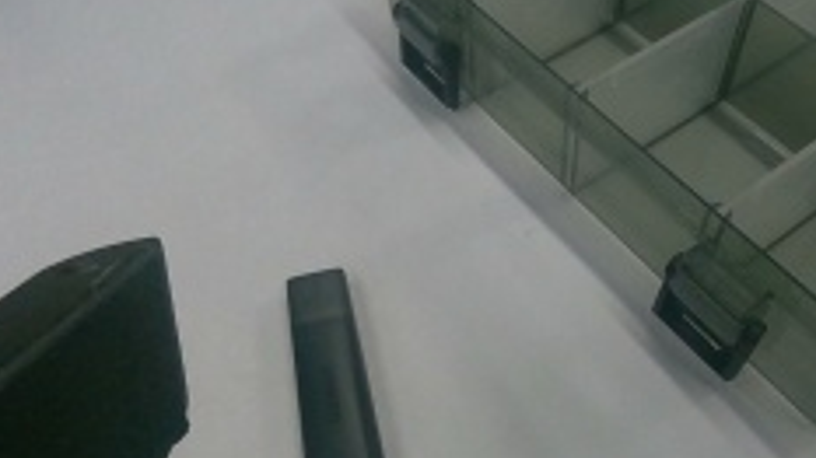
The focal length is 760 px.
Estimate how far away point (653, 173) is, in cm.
17.9
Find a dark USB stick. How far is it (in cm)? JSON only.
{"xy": [337, 410], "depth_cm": 17.9}
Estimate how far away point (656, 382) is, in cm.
19.1
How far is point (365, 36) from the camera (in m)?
0.264
